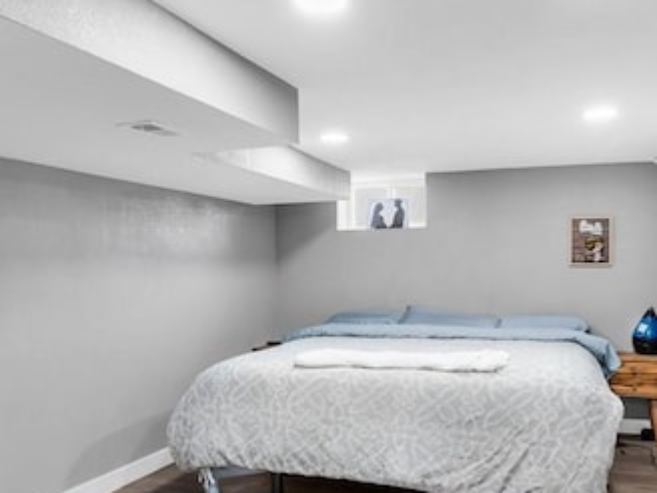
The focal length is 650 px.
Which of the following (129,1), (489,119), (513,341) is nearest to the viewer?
(129,1)

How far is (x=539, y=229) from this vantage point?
5330 millimetres

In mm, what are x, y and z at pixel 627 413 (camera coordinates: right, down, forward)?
(2404, 1342, 4978)

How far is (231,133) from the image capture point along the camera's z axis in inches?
111

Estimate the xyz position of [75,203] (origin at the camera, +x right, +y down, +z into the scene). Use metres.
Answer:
(-1.46, -0.24, 3.86)

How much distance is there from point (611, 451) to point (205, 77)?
95.0 inches

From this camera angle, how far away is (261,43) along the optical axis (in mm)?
2457

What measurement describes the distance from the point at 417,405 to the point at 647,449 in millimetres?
2355

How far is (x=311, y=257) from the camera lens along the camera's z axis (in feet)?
20.0

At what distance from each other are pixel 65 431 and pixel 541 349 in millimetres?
2923

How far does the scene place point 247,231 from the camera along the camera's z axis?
18.8 ft

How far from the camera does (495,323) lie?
518cm

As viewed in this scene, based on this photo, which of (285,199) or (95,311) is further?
(285,199)

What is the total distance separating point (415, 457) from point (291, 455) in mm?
673

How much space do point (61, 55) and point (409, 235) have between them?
419cm

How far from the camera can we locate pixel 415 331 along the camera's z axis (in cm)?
488

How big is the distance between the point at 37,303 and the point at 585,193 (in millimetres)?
4095

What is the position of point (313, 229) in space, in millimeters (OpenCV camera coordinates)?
(-129, -152, 6096)

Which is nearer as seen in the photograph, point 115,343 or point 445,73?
point 445,73

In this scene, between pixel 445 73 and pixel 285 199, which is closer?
pixel 445 73

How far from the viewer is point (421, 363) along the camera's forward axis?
3442 millimetres

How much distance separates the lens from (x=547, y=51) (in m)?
2.49

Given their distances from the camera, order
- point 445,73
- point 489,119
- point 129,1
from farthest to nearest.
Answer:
point 489,119
point 445,73
point 129,1
